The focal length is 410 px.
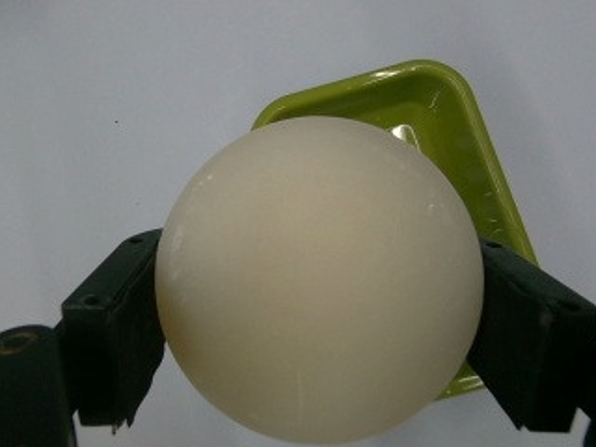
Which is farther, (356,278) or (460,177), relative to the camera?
(460,177)

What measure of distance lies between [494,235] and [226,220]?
0.421 ft

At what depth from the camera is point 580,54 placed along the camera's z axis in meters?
0.20

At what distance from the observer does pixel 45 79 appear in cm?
20.9

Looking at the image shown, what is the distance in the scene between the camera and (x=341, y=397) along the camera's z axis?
0.07m

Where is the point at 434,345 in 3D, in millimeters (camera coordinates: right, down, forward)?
(26, 23, 78)

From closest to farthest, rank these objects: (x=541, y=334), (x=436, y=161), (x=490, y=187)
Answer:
(x=541, y=334)
(x=490, y=187)
(x=436, y=161)

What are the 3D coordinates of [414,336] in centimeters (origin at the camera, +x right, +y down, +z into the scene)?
(2.1, 2.1, 7.6)

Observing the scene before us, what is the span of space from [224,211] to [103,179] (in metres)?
0.15

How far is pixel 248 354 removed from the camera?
75 mm

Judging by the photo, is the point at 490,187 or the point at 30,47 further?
the point at 30,47

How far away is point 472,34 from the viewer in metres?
0.21

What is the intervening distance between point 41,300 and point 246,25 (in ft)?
0.57

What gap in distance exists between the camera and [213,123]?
20.3 centimetres

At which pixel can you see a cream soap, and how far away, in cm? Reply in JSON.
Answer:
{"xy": [319, 280], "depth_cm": 7.3}

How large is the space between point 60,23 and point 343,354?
0.24 metres

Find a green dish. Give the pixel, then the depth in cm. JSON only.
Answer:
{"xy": [470, 140], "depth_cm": 16.5}

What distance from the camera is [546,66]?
0.20 meters

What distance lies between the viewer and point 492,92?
0.20 meters
